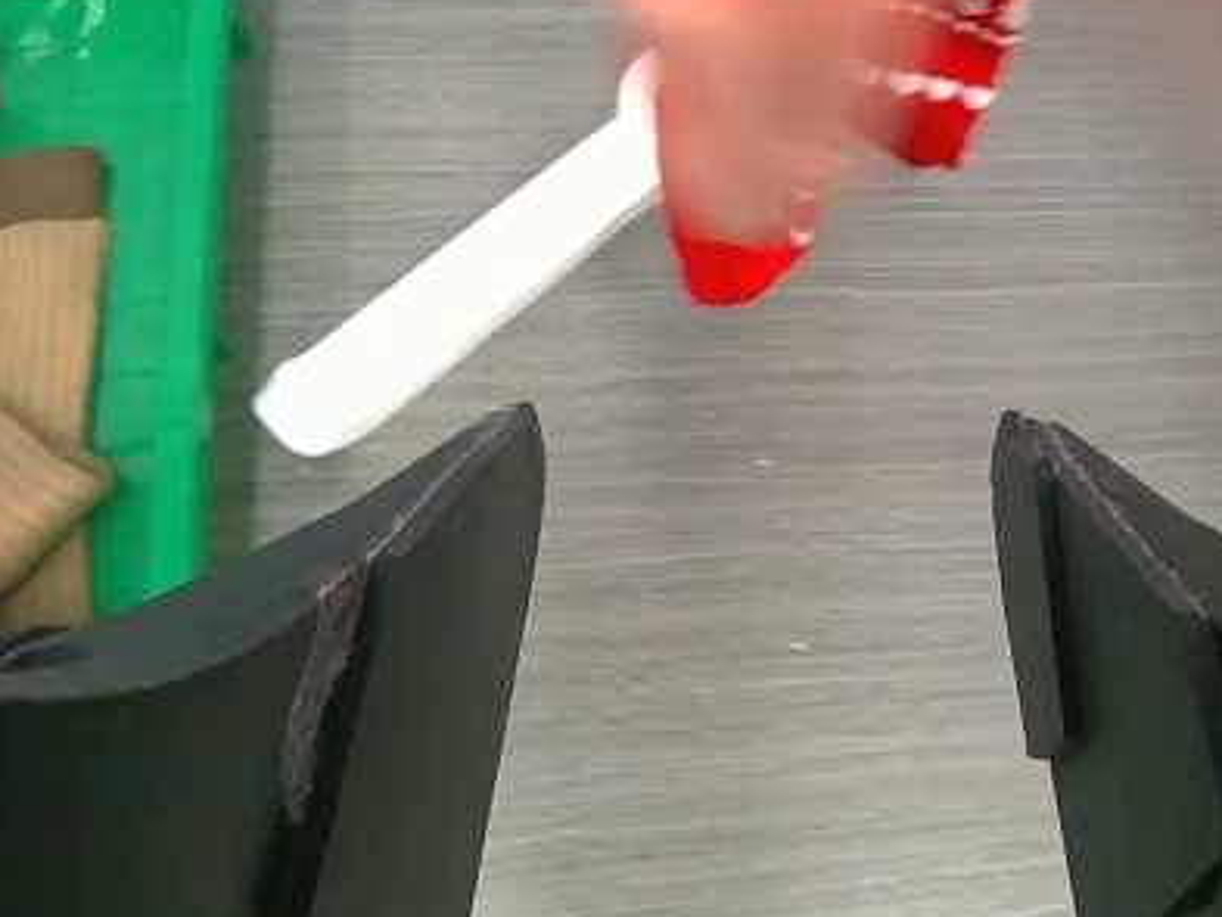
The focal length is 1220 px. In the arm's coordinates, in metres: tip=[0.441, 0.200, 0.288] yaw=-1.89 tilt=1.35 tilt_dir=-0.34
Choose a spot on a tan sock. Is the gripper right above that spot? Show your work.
Tan sock: pixel (13, 228)
Going straight down, the gripper lands at: (700, 746)
Error right in the image ≈ -0.242 m
Error up in the image ≈ 0.159 m
Image right, in the arm's axes = (cos(yaw), sin(yaw)) = (cos(-1.89), sin(-1.89)) = (-0.314, -0.949)
Image up, in the arm's axes = (-sin(yaw), cos(yaw)) = (0.949, -0.314)
Move = error right · image right + error up · image up = -0.242 · (-0.314, -0.949) + 0.159 · (0.949, -0.314) = (0.227, 0.180) m
Goal = tip + move = (0.441, 0.200) + (0.227, 0.180) = (0.668, 0.380) m
Distance to move = √(0.227² + 0.180²) = 0.290 m
Lined up (within 0.02 m)? 0.290 ≥ 0.02, so no
